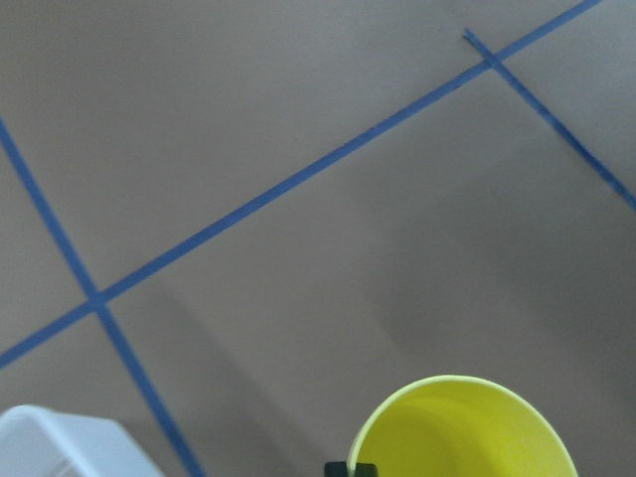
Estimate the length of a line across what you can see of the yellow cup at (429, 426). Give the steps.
True span ≈ 7.6 cm
Opposite edges: (363, 426), (550, 426)
Span in the image = 550 - 363 = 187 px
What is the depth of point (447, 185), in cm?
38.2
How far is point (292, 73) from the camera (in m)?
0.415
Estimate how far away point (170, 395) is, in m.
0.327
